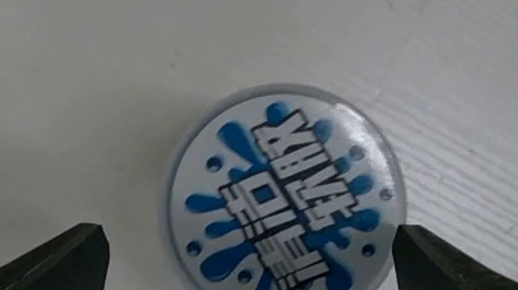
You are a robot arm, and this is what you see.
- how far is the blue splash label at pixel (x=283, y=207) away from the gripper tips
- 0.5 in
